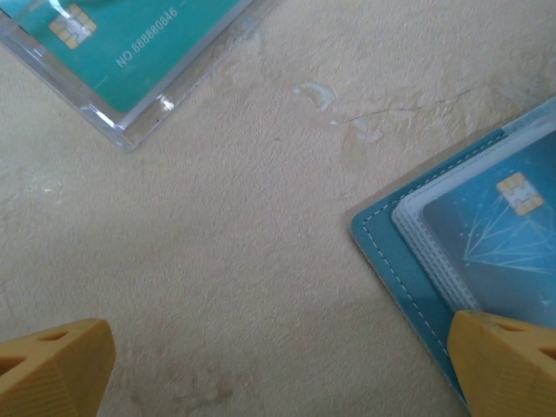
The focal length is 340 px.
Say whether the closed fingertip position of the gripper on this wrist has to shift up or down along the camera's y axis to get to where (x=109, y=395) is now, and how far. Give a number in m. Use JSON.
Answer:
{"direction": "down", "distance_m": 0.024}

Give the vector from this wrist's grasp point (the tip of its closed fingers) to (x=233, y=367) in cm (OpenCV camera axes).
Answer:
(-1.3, 1.4, 0.8)

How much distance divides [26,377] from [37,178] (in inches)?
3.34

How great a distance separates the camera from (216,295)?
0.355 feet

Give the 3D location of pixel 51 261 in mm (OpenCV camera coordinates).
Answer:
(-77, 19, 116)

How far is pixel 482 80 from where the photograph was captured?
0.388ft

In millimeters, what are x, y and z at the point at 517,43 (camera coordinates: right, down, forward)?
(87, -58, 120)

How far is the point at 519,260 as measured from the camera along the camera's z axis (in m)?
0.092

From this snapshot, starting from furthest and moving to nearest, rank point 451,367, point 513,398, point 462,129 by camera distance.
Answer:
point 462,129 → point 451,367 → point 513,398

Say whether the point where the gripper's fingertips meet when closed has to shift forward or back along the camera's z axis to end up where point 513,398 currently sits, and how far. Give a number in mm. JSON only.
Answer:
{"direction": "back", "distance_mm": 23}

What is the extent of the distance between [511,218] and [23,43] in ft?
0.485

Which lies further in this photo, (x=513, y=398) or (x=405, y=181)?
(x=405, y=181)

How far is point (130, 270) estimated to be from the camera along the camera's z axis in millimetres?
113

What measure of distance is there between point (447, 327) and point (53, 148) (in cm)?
14.9

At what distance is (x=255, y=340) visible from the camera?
104mm

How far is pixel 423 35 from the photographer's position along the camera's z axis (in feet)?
0.410

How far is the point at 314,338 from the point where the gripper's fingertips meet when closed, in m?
0.015

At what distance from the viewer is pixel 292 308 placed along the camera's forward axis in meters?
0.105

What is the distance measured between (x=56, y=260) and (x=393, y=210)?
4.51 inches

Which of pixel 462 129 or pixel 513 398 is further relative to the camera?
pixel 462 129

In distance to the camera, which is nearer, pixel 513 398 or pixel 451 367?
pixel 513 398

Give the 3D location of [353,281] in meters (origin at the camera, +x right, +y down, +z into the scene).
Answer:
(0.024, 0.023, 0.105)

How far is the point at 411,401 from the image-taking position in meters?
0.095

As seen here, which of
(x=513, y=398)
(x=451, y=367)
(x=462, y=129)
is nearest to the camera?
(x=513, y=398)

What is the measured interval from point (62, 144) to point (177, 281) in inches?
2.79

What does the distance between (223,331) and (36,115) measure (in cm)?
11.2

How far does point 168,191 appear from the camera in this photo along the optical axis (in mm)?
119
